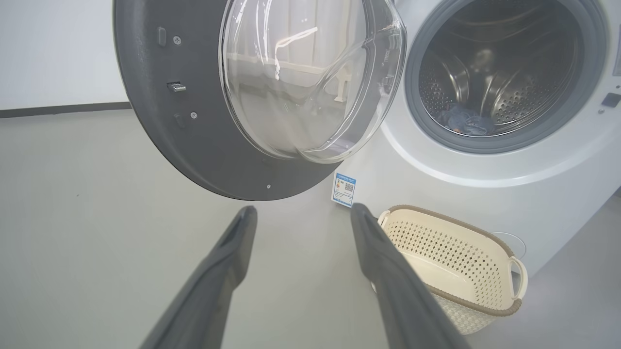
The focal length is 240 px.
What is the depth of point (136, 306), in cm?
48.9
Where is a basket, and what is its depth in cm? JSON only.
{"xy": [460, 258], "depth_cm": 57.4}
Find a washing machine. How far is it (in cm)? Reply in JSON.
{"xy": [466, 84], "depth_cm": 70.5}
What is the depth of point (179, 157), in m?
0.253
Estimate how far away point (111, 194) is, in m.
0.804
